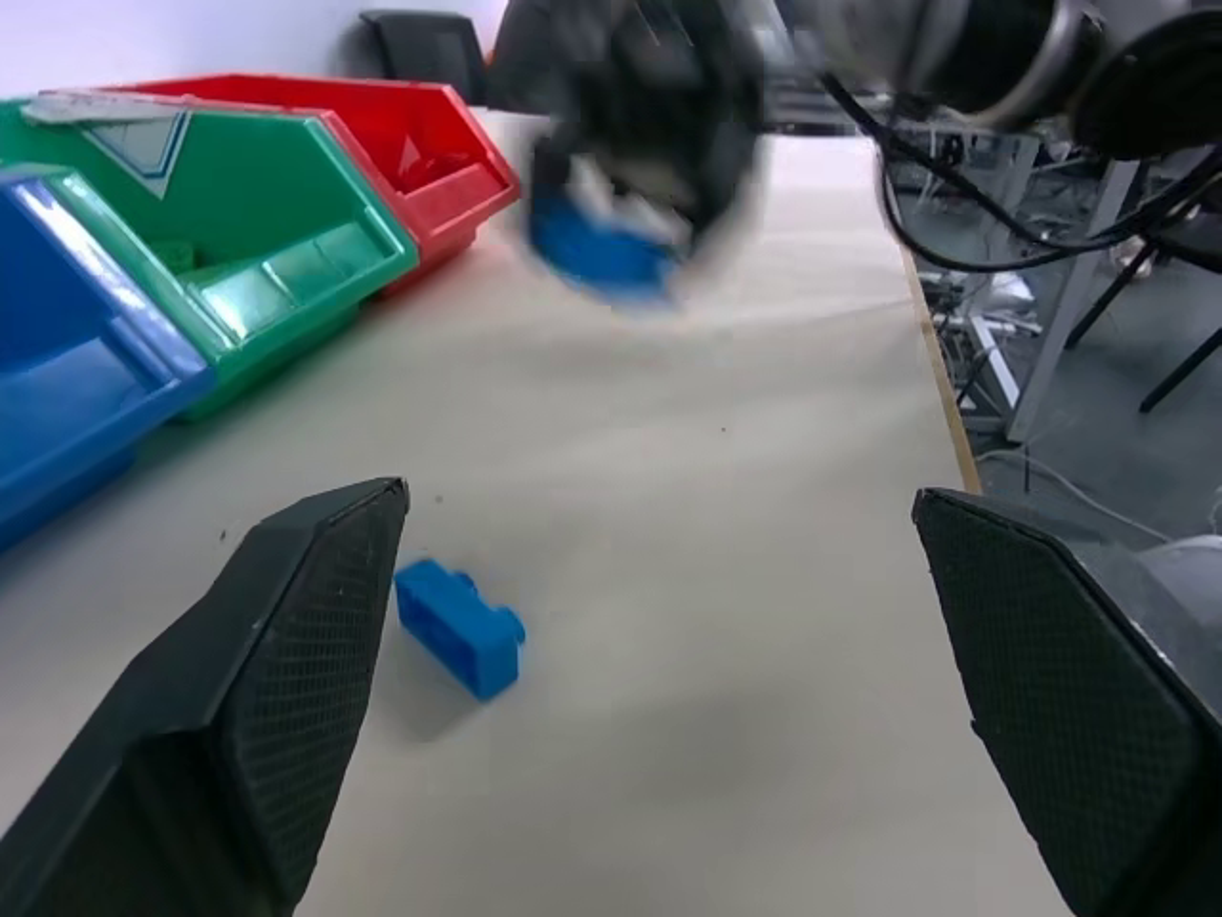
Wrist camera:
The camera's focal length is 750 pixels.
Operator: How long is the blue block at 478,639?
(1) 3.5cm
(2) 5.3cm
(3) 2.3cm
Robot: (1) 3.5cm
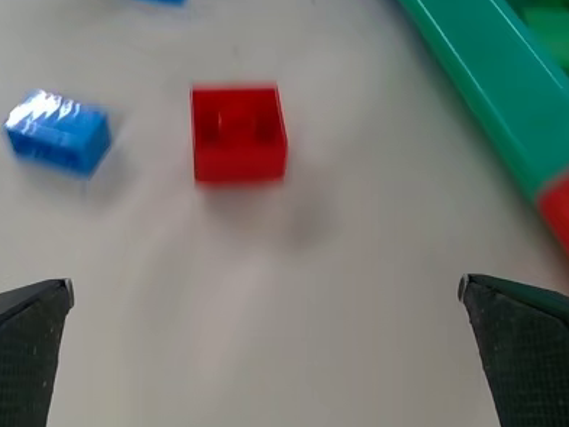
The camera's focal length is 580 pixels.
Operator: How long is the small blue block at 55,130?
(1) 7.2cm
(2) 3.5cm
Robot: (2) 3.5cm
